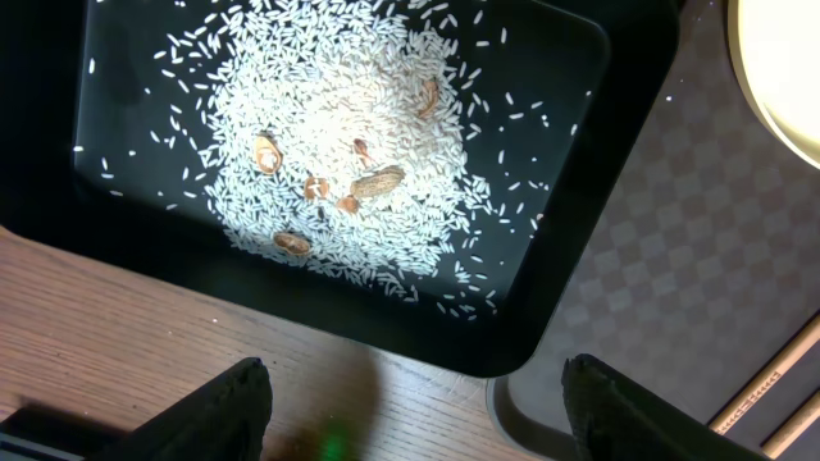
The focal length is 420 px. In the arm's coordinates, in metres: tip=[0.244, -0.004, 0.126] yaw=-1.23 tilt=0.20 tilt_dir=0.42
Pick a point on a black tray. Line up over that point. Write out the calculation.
Black tray: at (596, 49)
Where the gripper would land: (415, 230)
Offset right in the picture ~ 0.084 m
Offset up in the picture ~ 0.091 m
Picture right, in the arm's axes = (cos(yaw), sin(yaw)) = (cos(-1.23), sin(-1.23)) = (0.334, -0.942)
Picture up, in the arm's axes = (-sin(yaw), cos(yaw)) = (0.942, 0.334)
Move = offset right * picture right + offset up * picture up = 0.084 * (0.334, -0.942) + 0.091 * (0.942, 0.334) = (0.114, -0.049) m
Goal = tip + move = (0.244, -0.004) + (0.114, -0.049) = (0.358, -0.053) m
Length of the move = sqrt(0.114**2 + (-0.049)**2) = 0.124 m
Already lined up (within 0.02 m)? 0.124 >= 0.02, so no
